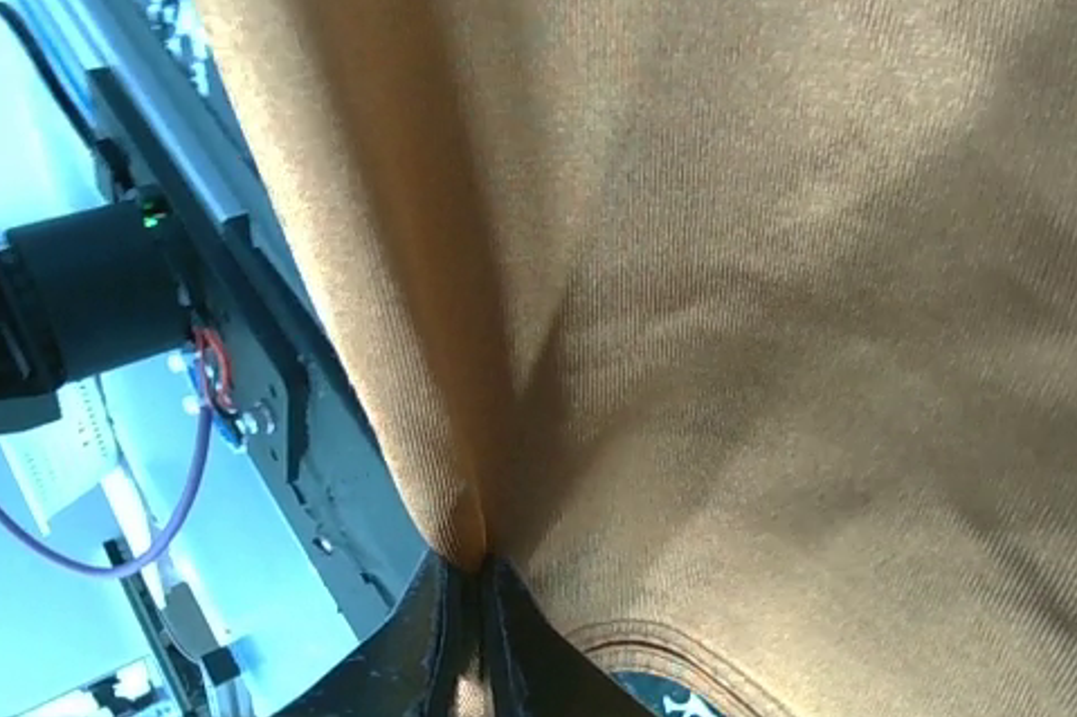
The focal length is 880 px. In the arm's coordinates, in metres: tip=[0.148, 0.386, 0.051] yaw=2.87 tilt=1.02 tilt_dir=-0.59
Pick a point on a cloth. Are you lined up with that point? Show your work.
Cloth: pixel (740, 241)
Going straight down, the gripper lands at: (692, 469)
Offset right in the image: about 0.004 m
Offset up in the image: about 0.047 m
Image right, in the arm's axes = (cos(yaw), sin(yaw)) = (cos(2.87), sin(2.87)) = (-0.963, 0.268)
Image up, in the arm's axes = (-sin(yaw), cos(yaw)) = (-0.268, -0.963)
Move = offset right * image right + offset up * image up = 0.004 * (-0.963, 0.268) + 0.047 * (-0.268, -0.963) = (-0.016, -0.044) m
New position = tip + move = (0.148, 0.386) + (-0.016, -0.044) = (0.132, 0.342) m
Length of the move = sqrt((-0.016)^2 + (-0.044)^2) = 0.047 m
Lined up (within 0.02 m)? 0.047 >= 0.02, so no
